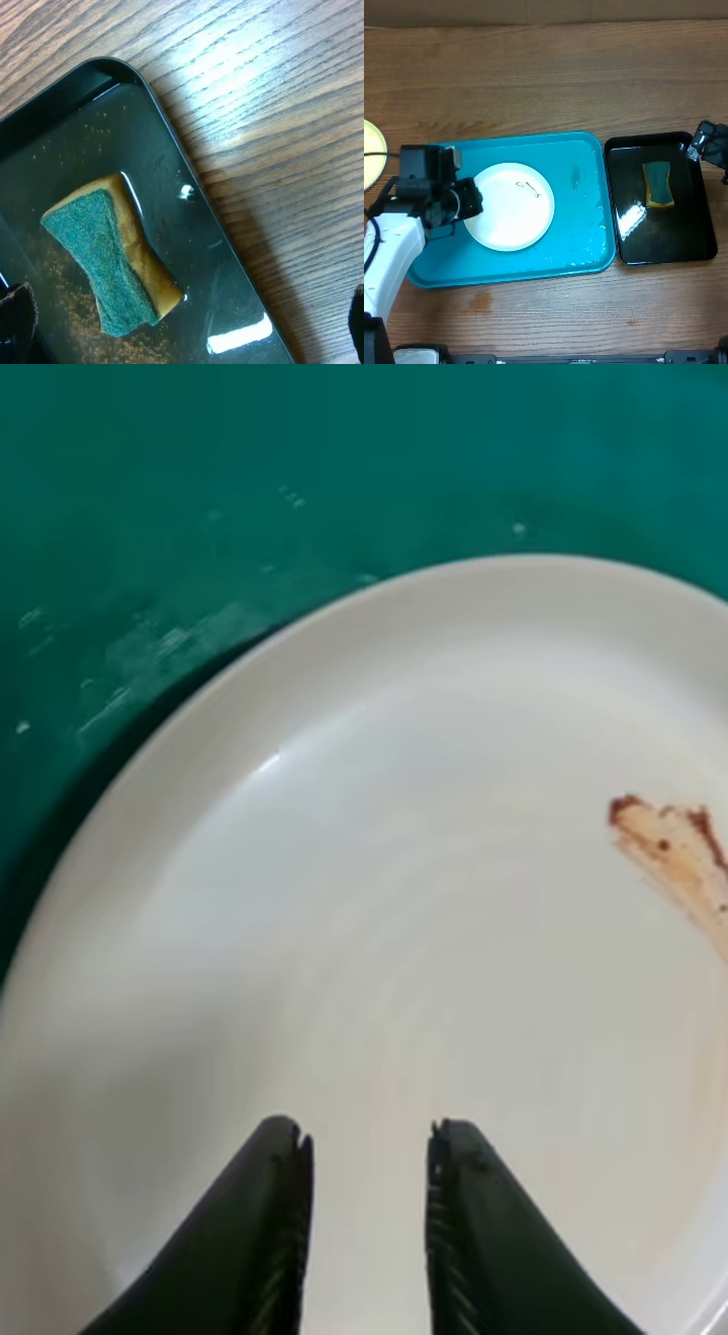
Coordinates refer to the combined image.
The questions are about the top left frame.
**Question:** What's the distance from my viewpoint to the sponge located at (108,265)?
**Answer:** 197 mm.

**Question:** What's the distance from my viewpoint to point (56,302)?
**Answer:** 248 mm.

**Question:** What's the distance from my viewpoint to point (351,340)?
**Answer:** 208 mm.

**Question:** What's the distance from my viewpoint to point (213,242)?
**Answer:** 213 mm.

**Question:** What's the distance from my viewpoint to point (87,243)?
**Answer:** 196 mm.

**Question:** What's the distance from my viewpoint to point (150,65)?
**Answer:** 199 mm.

